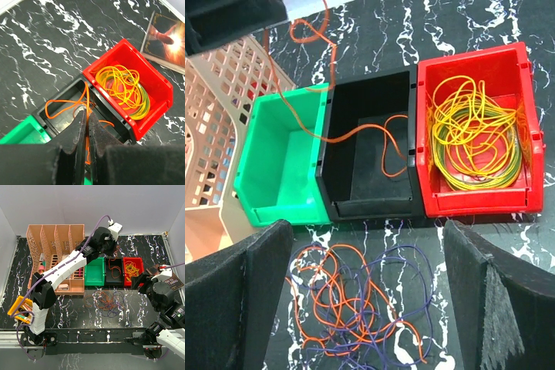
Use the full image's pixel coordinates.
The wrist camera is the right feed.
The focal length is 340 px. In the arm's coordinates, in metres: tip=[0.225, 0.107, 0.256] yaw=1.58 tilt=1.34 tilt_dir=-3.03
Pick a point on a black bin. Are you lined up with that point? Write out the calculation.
Black bin: at (368, 206)
Spot straight below the gripper: (458, 296)
Offset right in the image ≈ -0.088 m
Offset up in the image ≈ 0.101 m
Image right, in the arm's axes = (cos(yaw), sin(yaw)) = (cos(1.58), sin(1.58)) = (-0.009, 1.000)
Image up, in the arm's axes = (-sin(yaw), cos(yaw)) = (-1.000, -0.009)
Move = offset right * image right + offset up * image up = -0.088 * (-0.009, 1.000) + 0.101 * (-1.000, -0.009) = (-0.100, -0.089) m
Goal = tip + move = (0.225, 0.107) + (-0.100, -0.089) = (0.125, 0.018) m
Distance to move = sqrt((-0.100)^2 + (-0.089)^2) = 0.134 m
Lined up (within 0.02 m)? 0.134 >= 0.02, so no
